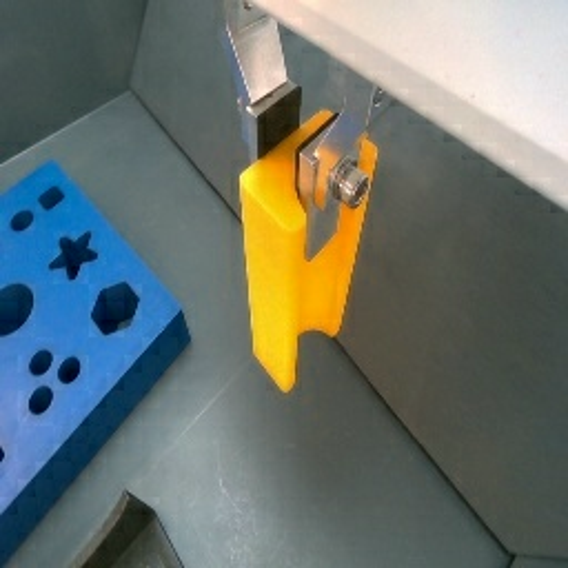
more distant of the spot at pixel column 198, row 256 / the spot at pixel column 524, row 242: The spot at pixel column 198, row 256
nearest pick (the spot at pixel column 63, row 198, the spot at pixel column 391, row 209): The spot at pixel column 391, row 209
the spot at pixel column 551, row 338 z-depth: 26 cm
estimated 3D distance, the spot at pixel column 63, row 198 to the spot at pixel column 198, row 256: 16 cm
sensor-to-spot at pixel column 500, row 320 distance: 28 cm
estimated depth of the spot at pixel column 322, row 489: 31 cm
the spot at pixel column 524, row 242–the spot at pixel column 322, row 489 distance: 23 cm
